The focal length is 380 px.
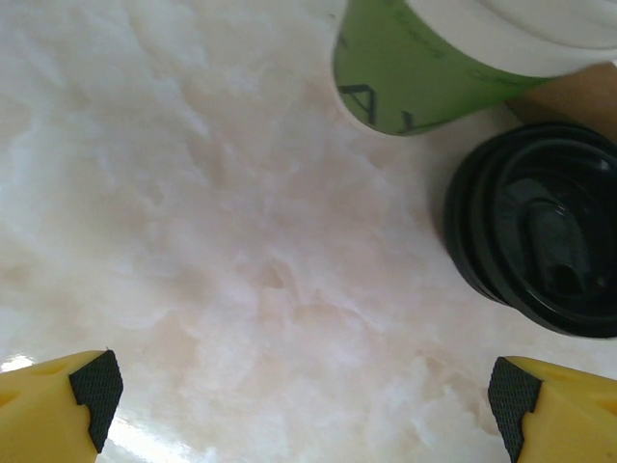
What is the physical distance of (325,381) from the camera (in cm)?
18.5

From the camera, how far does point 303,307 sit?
18.5 centimetres

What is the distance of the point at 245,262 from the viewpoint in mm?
181

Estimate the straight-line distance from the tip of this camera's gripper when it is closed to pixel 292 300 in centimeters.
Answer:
9.0

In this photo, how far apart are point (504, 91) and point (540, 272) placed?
0.09 meters

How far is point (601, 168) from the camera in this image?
6.93 inches

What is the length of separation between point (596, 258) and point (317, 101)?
0.16 m

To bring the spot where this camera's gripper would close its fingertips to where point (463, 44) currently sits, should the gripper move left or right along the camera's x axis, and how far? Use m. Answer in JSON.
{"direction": "right", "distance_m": 0.041}

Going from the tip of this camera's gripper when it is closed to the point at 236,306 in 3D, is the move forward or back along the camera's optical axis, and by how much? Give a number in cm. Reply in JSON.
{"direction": "forward", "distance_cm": 8.5}

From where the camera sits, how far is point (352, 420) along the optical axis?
0.19 meters

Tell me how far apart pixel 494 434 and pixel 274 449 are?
118 millimetres

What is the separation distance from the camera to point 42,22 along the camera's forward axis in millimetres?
169

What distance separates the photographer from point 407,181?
198 millimetres

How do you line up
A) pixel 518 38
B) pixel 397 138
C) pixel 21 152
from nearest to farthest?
pixel 518 38 → pixel 21 152 → pixel 397 138

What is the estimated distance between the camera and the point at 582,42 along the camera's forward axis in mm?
86

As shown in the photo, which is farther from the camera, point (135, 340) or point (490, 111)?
point (490, 111)

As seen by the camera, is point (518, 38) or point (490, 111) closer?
point (518, 38)

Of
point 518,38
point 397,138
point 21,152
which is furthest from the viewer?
point 397,138

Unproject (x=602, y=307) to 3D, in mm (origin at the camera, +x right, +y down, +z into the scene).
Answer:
(126, 30, 157)

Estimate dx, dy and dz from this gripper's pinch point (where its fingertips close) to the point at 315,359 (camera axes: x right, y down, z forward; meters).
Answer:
(0.006, 0.026, 0.091)

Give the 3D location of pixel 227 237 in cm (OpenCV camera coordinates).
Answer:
(-3.5, 0.1, 18.0)

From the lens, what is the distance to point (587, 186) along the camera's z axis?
0.18 metres

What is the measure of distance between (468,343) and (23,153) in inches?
9.17

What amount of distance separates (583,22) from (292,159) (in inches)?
4.96

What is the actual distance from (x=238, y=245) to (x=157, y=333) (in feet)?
0.18

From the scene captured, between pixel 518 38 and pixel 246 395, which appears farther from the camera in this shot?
pixel 246 395

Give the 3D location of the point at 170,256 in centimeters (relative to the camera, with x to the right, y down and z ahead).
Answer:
(-6.1, 1.0, 17.4)
